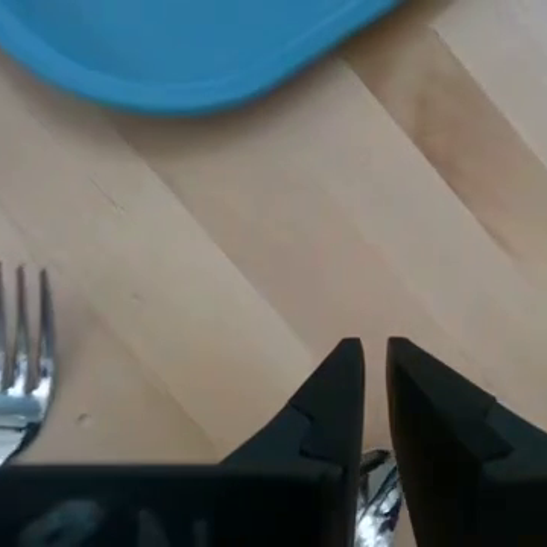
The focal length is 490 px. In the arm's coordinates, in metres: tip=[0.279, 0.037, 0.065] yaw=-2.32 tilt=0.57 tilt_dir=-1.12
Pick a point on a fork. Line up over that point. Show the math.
Fork: at (2, 379)
Spot straight below the gripper: (318, 358)
Gap right in the picture ≈ -0.102 m
Gap up in the picture ≈ -0.006 m
Picture right, in the arm's axes = (cos(yaw), sin(yaw)) = (cos(-2.32), sin(-2.32)) = (-0.681, -0.732)
Picture up, in the arm's axes = (-sin(yaw), cos(yaw)) = (0.732, -0.681)
Move = gap right × picture right + gap up × picture up = -0.102 × (-0.681, -0.732) + (-0.006) × (0.732, -0.681) = (0.065, 0.079) m
New position = tip + move = (0.279, 0.037) + (0.065, 0.079) = (0.344, 0.116) m
Distance to move = √(0.065² + 0.079²) = 0.102 m
Lined up before moving (within 0.02 m)? 0.102 ≥ 0.02, so no
